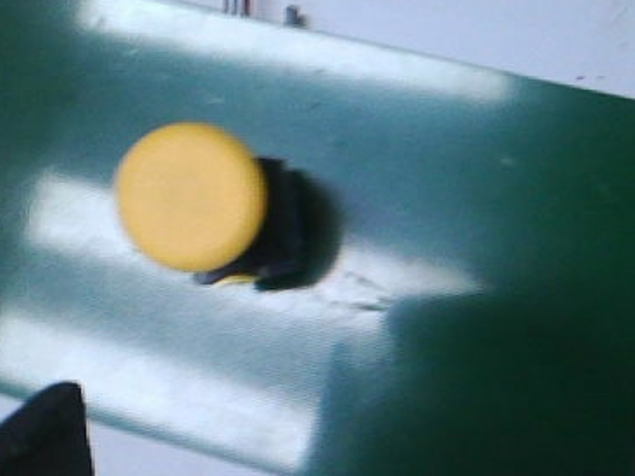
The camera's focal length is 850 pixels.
the yellow button at (192, 185) sideways distance from gripper - left 4.1 cm
fingertip plane to the yellow button at (192, 185) - 8.5 cm
